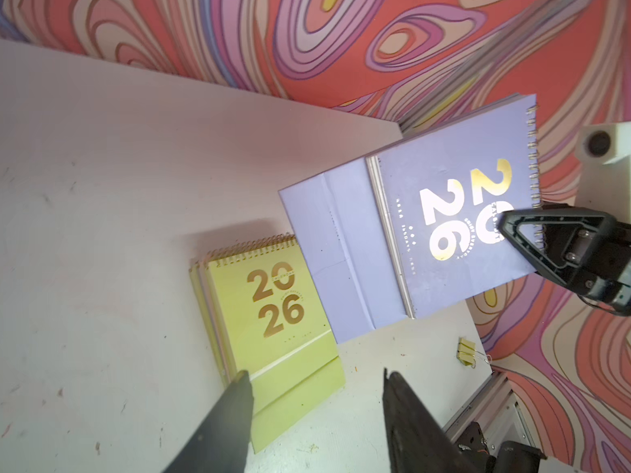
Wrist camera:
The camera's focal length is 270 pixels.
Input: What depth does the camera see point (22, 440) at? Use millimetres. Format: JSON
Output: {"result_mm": 248}
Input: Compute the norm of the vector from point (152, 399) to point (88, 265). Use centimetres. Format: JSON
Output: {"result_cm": 16.1}
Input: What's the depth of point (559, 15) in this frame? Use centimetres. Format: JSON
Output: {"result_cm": 57.5}
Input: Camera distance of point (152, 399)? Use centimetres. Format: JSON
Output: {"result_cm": 30.8}
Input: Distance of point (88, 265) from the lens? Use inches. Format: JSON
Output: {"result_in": 12.3}
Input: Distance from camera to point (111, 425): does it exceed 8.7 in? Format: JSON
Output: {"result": true}
